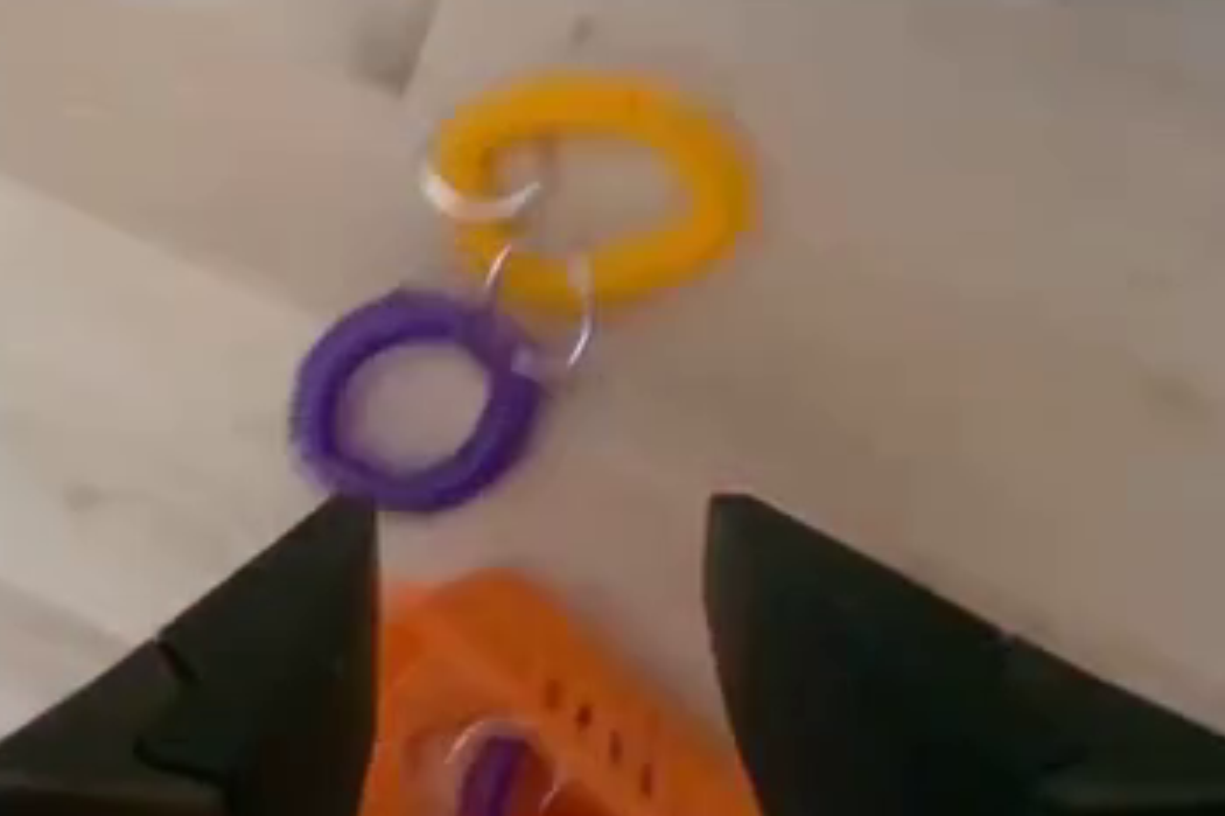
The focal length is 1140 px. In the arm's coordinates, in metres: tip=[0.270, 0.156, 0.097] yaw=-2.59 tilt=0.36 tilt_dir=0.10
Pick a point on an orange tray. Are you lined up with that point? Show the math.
Orange tray: pixel (491, 660)
Going straight down, the gripper lands at: (699, 335)
Error right in the image ≈ -0.030 m
Error up in the image ≈ -0.056 m
Image right, in the arm's axes = (cos(yaw), sin(yaw)) = (cos(-2.59), sin(-2.59)) = (-0.852, -0.524)
Image up, in the arm's axes = (-sin(yaw), cos(yaw)) = (0.524, -0.852)
Move = error right × image right + error up × image up = -0.030 × (-0.852, -0.524) + (-0.056) × (0.524, -0.852) = (-0.004, 0.063) m
Goal = tip + move = (0.270, 0.156) + (-0.004, 0.063) = (0.266, 0.219) m
Length of the move = √((-0.004)² + 0.063²) = 0.063 m
Lined up (within 0.02 m)? 0.063 ≥ 0.02, so no
